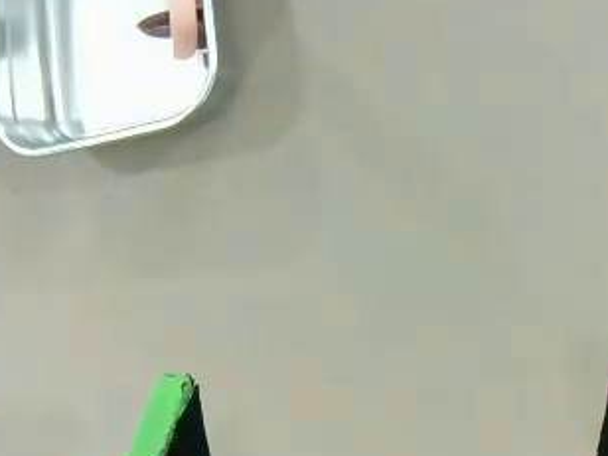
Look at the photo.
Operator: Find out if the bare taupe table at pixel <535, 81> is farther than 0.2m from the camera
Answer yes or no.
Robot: Yes
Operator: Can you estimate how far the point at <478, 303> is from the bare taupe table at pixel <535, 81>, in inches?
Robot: Approx. 4.6in
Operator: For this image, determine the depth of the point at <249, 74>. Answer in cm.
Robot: Approx. 37.6cm
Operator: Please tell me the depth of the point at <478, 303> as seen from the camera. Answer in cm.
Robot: Approx. 35.6cm
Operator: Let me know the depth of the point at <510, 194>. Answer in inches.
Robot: Approx. 13.8in
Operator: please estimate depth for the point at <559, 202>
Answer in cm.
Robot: Approx. 34.5cm
